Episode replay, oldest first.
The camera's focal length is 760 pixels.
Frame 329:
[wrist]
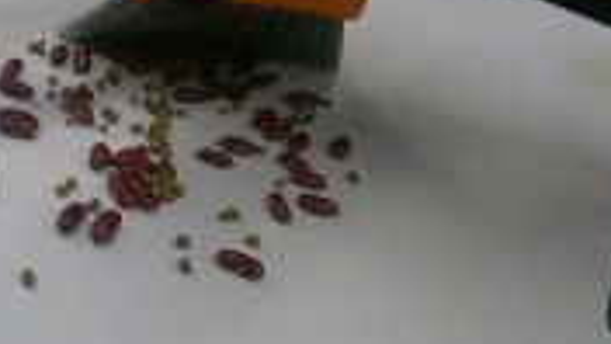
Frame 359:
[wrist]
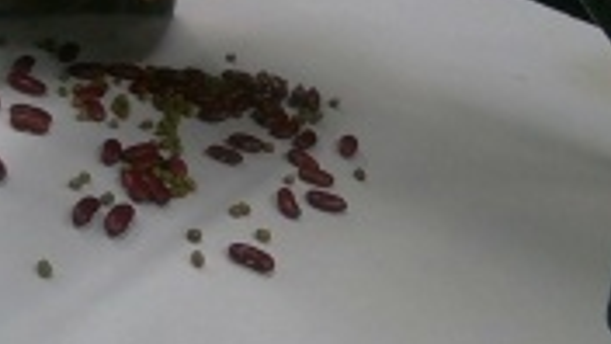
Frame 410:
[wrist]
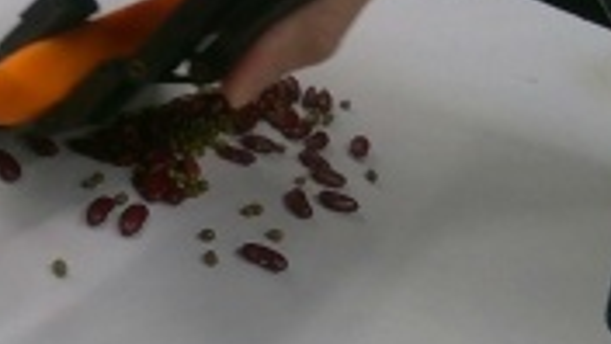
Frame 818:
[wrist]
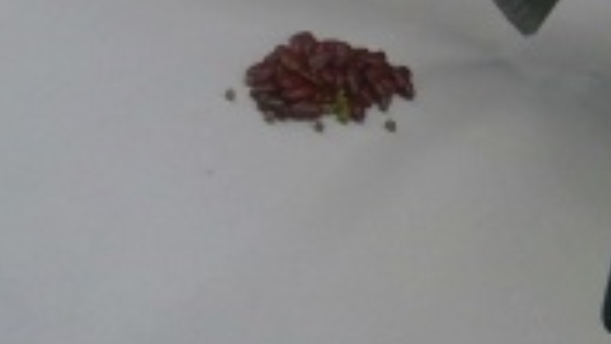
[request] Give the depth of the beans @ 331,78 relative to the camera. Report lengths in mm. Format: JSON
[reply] {"result_mm": 369}
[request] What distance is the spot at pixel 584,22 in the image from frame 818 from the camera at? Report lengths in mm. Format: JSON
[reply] {"result_mm": 554}
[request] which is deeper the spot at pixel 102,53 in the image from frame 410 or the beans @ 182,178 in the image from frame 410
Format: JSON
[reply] {"result": "beans @ 182,178 in the image from frame 410"}
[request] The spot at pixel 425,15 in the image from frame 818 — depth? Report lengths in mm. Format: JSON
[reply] {"result_mm": 481}
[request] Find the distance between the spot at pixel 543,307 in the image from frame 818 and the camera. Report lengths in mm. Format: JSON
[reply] {"result_mm": 288}
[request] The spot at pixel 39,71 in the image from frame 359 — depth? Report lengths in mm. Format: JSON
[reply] {"result_mm": 324}
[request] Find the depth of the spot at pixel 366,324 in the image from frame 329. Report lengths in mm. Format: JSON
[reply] {"result_mm": 264}
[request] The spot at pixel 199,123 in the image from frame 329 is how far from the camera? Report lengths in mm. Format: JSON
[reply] {"result_mm": 330}
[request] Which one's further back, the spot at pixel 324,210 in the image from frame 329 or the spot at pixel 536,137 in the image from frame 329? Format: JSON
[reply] {"result": "spot at pixel 536,137 in the image from frame 329"}
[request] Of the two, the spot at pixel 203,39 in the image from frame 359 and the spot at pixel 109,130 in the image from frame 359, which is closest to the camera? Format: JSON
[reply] {"result": "spot at pixel 109,130 in the image from frame 359"}
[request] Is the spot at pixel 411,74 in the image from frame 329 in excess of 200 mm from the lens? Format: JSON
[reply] {"result": true}
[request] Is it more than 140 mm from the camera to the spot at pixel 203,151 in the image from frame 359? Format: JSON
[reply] {"result": true}
